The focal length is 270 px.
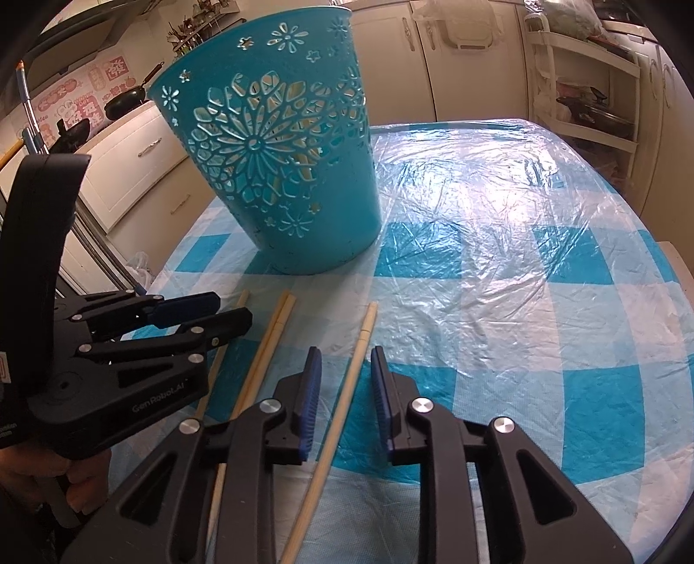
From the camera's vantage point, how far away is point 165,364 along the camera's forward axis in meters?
0.086

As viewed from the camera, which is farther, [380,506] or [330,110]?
[330,110]

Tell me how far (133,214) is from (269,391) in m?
1.138

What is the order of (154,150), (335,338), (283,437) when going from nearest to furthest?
(283,437)
(335,338)
(154,150)

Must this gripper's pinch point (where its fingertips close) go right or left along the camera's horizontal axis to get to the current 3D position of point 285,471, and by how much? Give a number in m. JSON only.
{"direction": "left", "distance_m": 0.030}

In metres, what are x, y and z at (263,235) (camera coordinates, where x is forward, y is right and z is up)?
(0.159, -0.053, 0.034)

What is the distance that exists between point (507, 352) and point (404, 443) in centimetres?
7.6

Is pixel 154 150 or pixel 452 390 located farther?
pixel 154 150

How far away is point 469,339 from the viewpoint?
0.122 meters

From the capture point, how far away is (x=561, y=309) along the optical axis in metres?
0.111

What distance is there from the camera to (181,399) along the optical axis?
81 mm

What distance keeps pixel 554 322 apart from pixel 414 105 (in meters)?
0.996

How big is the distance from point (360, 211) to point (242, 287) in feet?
0.351

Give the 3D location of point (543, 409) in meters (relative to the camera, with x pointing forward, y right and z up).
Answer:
(0.085, 0.087, -0.053)

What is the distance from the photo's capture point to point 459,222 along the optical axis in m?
0.178

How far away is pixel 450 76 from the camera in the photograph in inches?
25.61

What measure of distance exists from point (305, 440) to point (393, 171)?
250 mm

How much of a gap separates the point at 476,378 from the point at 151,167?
1.281 meters

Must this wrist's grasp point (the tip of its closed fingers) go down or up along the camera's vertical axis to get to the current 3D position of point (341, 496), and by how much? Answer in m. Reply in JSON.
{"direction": "down", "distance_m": 0.051}

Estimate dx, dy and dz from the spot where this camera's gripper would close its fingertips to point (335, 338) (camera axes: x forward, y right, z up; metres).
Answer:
(0.016, -0.008, 0.010)

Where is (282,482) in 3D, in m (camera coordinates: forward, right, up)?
(0.098, -0.030, -0.089)

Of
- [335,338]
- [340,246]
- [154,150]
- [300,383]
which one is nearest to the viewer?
[300,383]

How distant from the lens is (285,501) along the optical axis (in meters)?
0.091

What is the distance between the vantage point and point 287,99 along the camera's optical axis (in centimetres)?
9.4

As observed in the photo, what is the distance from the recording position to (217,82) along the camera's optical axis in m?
0.078

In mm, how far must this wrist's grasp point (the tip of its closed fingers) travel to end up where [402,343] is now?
29

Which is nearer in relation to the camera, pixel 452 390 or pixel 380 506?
pixel 380 506
